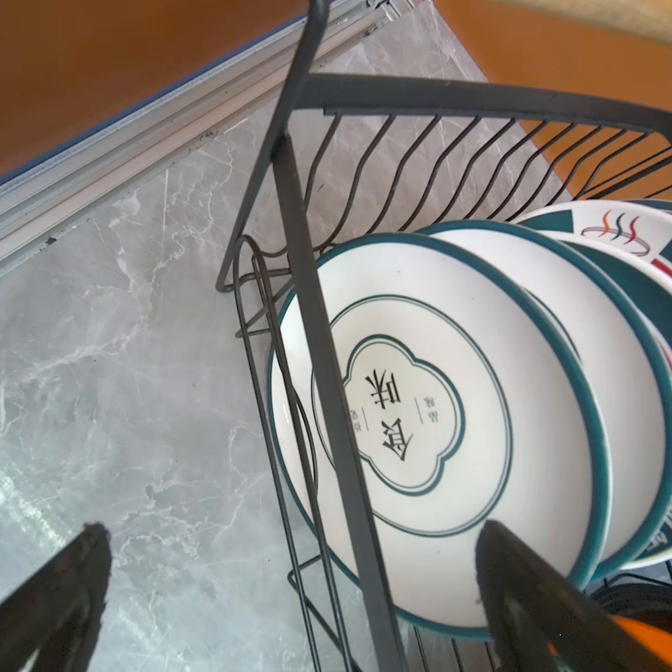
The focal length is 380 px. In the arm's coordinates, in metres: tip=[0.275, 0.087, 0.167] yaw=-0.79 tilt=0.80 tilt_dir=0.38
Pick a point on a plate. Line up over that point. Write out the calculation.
Plate: at (474, 414)
Going straight down, the gripper lands at: (194, 481)
Error right in the image ≈ 0.095 m
Error up in the image ≈ 0.034 m
Image right, in the arm's axes = (cos(yaw), sin(yaw)) = (cos(-0.79), sin(-0.79)) = (0.704, -0.710)
Image up, in the arm's axes = (-sin(yaw), cos(yaw)) = (0.710, 0.704)
Move = error right × image right + error up × image up = 0.095 × (0.704, -0.710) + 0.034 × (0.710, 0.704) = (0.091, -0.044) m
New position = tip + move = (0.275, 0.087) + (0.091, -0.044) = (0.366, 0.043) m
Length of the move = √(0.091² + (-0.044)²) = 0.101 m
Lined up before moving (within 0.02 m)? 0.101 ≥ 0.02, so no
